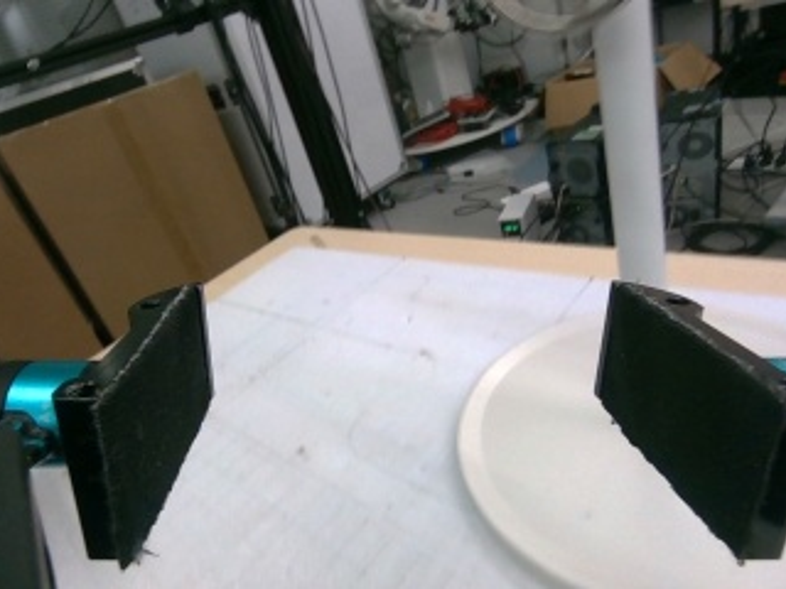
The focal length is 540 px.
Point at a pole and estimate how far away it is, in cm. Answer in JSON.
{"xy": [639, 136], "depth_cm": 21.5}
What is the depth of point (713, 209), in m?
1.526
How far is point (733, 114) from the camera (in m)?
2.215
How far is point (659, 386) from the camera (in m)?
0.083
